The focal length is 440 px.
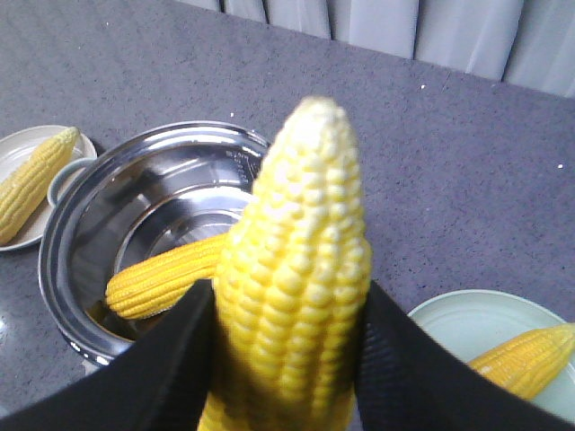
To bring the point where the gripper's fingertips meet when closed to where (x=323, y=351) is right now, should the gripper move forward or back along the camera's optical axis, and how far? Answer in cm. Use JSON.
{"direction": "back", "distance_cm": 2.1}

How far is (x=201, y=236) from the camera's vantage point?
0.486 m

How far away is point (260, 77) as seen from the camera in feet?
2.193

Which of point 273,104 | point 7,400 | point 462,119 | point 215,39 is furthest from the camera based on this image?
point 215,39

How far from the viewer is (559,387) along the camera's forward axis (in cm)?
38.8

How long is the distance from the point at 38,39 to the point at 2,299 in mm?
499

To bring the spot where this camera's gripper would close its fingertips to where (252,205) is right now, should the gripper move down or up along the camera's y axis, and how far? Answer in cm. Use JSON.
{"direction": "up", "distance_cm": 2.9}

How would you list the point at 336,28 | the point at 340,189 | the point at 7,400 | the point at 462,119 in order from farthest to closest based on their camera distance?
the point at 336,28 → the point at 462,119 → the point at 7,400 → the point at 340,189

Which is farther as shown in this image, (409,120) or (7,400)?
(409,120)

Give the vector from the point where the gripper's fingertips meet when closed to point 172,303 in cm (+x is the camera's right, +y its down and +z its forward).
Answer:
(-10.0, 5.9, 26.7)

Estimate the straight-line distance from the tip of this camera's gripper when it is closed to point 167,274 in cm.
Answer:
28.6

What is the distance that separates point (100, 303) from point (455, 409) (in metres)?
0.377

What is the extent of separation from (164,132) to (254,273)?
14.95 inches

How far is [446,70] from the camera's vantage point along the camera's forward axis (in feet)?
2.074

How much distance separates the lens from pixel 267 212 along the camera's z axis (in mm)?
95

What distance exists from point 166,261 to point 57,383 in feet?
0.646

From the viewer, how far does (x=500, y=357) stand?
0.373 meters

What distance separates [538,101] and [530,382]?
14.83 inches

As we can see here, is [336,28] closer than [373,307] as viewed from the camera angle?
No

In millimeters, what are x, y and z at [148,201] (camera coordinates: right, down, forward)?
(-148, 1, 473)

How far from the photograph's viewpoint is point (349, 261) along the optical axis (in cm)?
9.6

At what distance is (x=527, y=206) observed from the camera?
1.642ft

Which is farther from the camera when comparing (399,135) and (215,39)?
(215,39)

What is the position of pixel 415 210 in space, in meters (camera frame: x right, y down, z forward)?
(0.146, 0.011, 0.515)

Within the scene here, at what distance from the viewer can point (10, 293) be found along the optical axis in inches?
20.57

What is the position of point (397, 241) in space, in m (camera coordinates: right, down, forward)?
(0.121, 0.045, 0.496)

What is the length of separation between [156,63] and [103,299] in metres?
0.446
